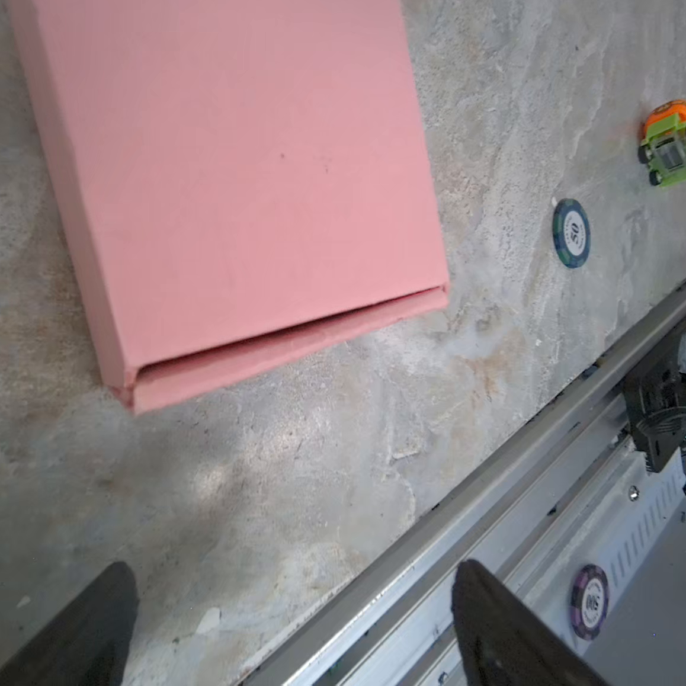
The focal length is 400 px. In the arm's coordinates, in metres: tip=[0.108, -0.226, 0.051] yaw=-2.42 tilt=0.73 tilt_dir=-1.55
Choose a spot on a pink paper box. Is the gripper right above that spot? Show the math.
Pink paper box: pixel (227, 106)
Spot straight below the gripper: (219, 524)
Gap right in the picture ≈ -0.016 m, ignoring height (the point only appears right of the landing spot because of the viewpoint)
Gap up in the picture ≈ 0.105 m
Picture right, in the arm's axes = (cos(yaw), sin(yaw)) = (cos(-2.42), sin(-2.42)) = (-0.751, -0.661)
Picture up, in the arm's axes = (-sin(yaw), cos(yaw)) = (0.661, -0.751)
Move = gap right × picture right + gap up × picture up = -0.016 × (-0.751, -0.661) + 0.105 × (0.661, -0.751) = (0.081, -0.068) m
New position = tip + move = (0.108, -0.226) + (0.081, -0.068) = (0.189, -0.294) m
Length of the move = √(0.081² + (-0.068)²) = 0.106 m
Lined up (within 0.02 m)? 0.106 ≥ 0.02, so no
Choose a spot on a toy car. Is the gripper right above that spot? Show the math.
Toy car: pixel (674, 156)
Spot straight below the gripper: (219, 524)
Gap right in the picture ≈ 0.351 m
Gap up in the picture ≈ 0.204 m
Picture right, in the arm's axes = (cos(yaw), sin(yaw)) = (cos(-2.42), sin(-2.42)) = (-0.751, -0.661)
Picture up, in the arm's axes = (-sin(yaw), cos(yaw)) = (0.661, -0.751)
Move = gap right × picture right + gap up × picture up = 0.351 × (-0.751, -0.661) + 0.204 × (0.661, -0.751) = (-0.129, -0.385) m
New position = tip + move = (0.108, -0.226) + (-0.129, -0.385) = (-0.021, -0.611) m
Length of the move = √((-0.129)² + (-0.385)²) = 0.406 m
Lined up (within 0.02 m)? 0.406 ≥ 0.02, so no
